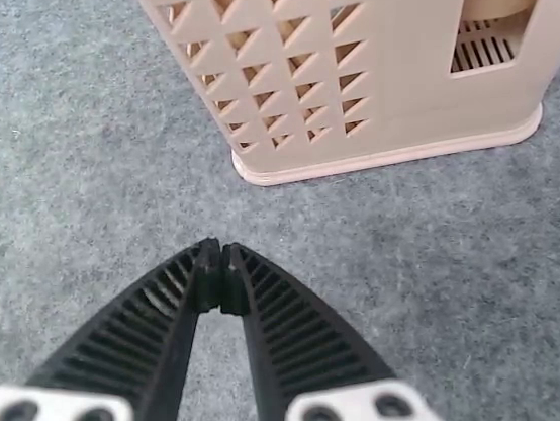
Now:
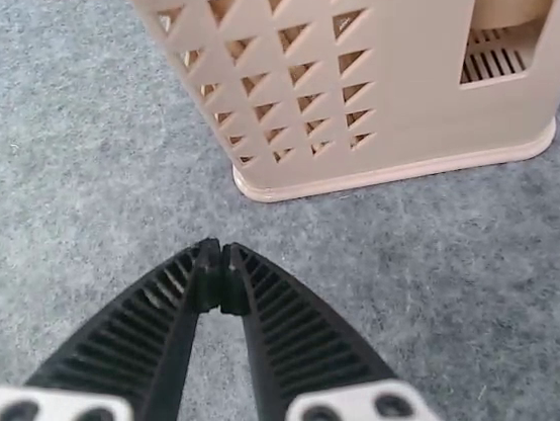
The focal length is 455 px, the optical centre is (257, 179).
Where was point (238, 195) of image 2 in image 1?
[237, 179]
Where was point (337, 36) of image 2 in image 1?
[333, 29]
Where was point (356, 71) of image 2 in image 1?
[351, 61]
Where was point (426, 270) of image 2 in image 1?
[416, 250]
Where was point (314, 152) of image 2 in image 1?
[311, 137]
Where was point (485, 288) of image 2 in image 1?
[472, 267]
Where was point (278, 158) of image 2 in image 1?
[276, 143]
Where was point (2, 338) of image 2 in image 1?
[13, 318]
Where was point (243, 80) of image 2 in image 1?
[243, 70]
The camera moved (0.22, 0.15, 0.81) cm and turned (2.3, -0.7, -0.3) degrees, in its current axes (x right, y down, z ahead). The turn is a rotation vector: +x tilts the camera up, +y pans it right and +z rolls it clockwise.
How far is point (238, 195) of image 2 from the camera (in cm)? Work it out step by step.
Match in image 1: (237, 179)
Lens distortion: small
With the camera's turn undone = (237, 179) rotated by (-2.3, 0.7, 0.3) degrees = (243, 197)
Shift in x = 243 - 238 = 5 px, too small to triangulate
Estimated depth: about 22.5 cm
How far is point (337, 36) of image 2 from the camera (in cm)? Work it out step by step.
Match in image 1: (333, 29)
Lens distortion: small
With the camera's turn undone = (333, 29) rotated by (-2.3, 0.7, 0.3) degrees = (338, 49)
Shift in y = 49 - 36 = 13 px
Pixels from centre = 49 - 179 = -130 px
Depth = (focal length * move down - pixels from centre * move ahead) / shift = (455 * 0.15 - (-130) * 0.81) / 13 = (68.25 - (-105.3)) / 13 = 173.55 / 13 = 13.4 cm
